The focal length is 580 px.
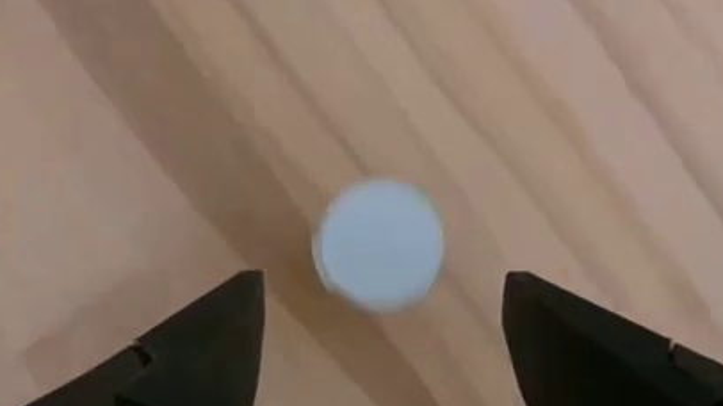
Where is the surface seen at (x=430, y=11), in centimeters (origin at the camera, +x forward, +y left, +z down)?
(18.8, -2.2, -6.2)

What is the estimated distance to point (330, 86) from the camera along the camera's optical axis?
181mm

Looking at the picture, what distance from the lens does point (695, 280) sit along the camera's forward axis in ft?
0.635

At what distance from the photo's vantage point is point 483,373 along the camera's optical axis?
182 millimetres

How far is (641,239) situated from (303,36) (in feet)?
0.417

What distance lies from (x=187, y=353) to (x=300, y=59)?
0.414 feet

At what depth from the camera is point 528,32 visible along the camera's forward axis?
0.192 m

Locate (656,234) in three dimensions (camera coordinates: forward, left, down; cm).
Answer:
(19.3, -9.6, 1.0)

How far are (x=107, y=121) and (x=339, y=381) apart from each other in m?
0.105

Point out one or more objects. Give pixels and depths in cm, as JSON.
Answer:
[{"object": "white-capped bottle", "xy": [376, 246], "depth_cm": 11.7}]

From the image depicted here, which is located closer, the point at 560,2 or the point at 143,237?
the point at 143,237

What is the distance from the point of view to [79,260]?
6.59 inches

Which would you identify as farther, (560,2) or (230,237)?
(560,2)

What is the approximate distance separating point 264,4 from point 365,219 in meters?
0.096

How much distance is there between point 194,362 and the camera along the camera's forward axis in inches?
2.75

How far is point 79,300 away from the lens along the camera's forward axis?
0.167 m

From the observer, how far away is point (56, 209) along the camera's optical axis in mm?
167

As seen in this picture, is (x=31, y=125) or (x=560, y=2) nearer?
(x=31, y=125)
